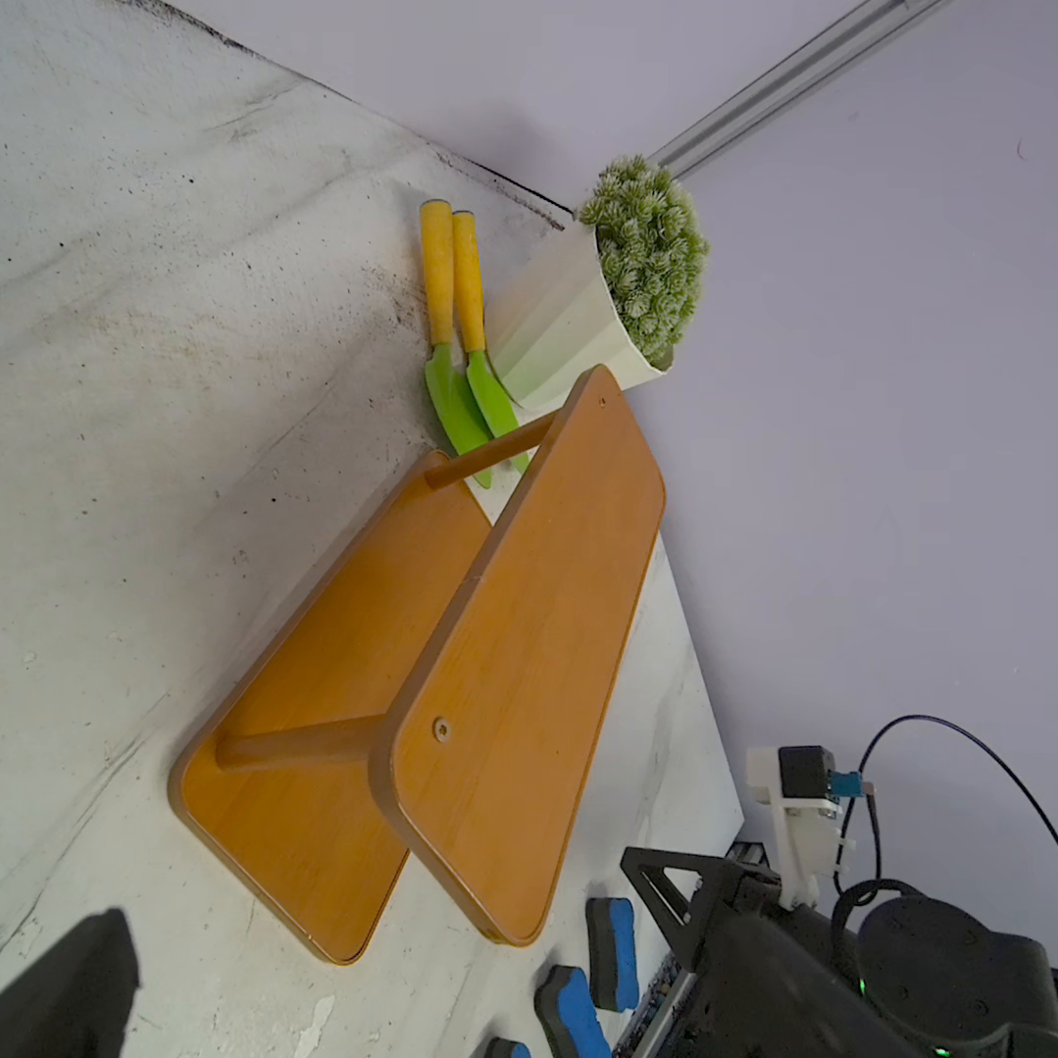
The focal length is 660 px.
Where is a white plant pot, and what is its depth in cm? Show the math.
Location: (556, 332)
Edge pixels: (492, 361), (612, 302)
Size in the image = sqrt((612 - 492)**2 + (361 - 302)**2) = 134 px
Actual size ~ 11.3 cm
Depth = focal length * actual size / size in the image = 660 * 11.3 / 134 = 55.7 cm
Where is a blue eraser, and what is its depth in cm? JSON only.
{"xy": [608, 913], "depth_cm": 50.2}
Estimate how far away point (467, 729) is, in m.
0.233
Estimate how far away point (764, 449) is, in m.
0.724
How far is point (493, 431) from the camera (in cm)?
53.1
